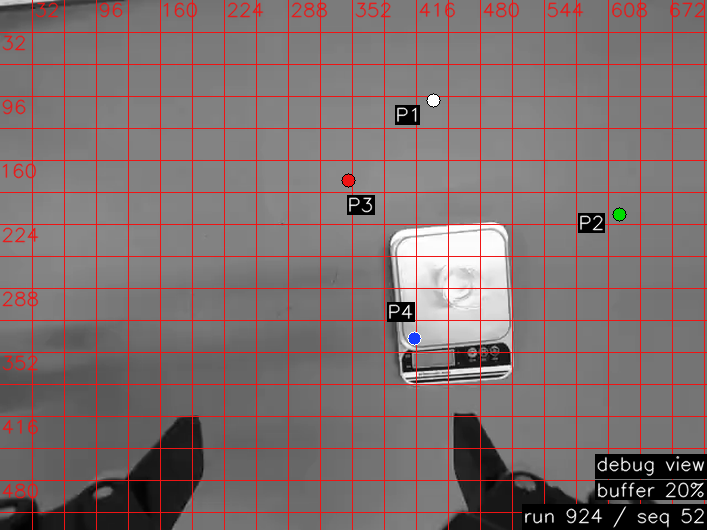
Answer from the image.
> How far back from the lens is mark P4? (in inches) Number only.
21.3
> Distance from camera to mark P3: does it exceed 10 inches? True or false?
True.
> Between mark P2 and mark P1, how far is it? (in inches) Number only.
11.0
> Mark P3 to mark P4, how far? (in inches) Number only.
8.6
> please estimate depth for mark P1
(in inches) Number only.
21.3
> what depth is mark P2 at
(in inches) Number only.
21.4
